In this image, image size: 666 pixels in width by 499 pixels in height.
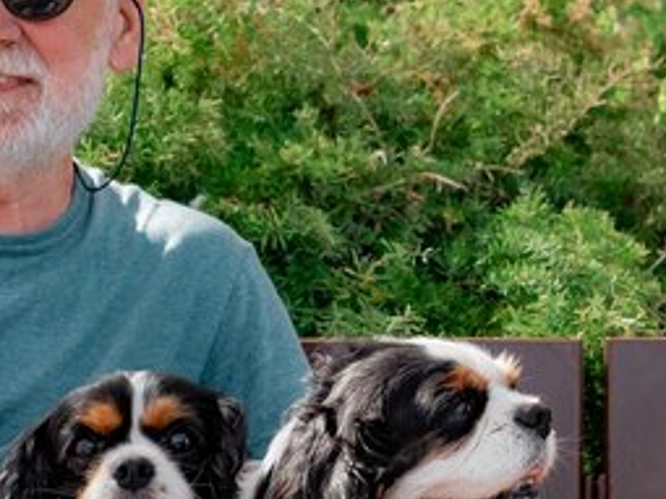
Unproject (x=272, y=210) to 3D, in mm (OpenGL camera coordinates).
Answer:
(-131, 85, -4167)

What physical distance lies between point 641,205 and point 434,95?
0.56 m

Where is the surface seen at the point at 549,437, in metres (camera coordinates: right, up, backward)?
(0.29, -0.26, -2.56)

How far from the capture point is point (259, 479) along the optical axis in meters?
2.70

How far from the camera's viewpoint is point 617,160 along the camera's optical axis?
4561 millimetres

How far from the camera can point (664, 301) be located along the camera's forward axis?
4153mm

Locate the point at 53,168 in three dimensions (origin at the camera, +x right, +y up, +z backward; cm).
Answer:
(-48, 14, -329)

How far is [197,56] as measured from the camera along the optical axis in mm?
4521

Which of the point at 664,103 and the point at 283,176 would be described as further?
the point at 664,103

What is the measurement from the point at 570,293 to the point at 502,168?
552mm

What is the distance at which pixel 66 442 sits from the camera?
2.83 meters

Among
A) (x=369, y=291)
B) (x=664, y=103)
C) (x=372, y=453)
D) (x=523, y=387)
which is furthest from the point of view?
(x=664, y=103)

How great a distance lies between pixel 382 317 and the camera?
3.95 m

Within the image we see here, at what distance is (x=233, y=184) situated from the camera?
4270mm

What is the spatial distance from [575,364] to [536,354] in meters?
0.07

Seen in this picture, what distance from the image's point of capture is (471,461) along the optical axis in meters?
2.52

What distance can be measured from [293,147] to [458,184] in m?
0.38

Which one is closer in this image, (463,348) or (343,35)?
(463,348)

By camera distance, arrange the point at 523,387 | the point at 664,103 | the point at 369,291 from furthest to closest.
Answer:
the point at 664,103
the point at 369,291
the point at 523,387

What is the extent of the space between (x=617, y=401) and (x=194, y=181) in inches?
51.5

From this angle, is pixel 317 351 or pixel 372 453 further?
pixel 317 351

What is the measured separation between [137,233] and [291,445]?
81cm

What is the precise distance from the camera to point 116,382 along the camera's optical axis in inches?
113
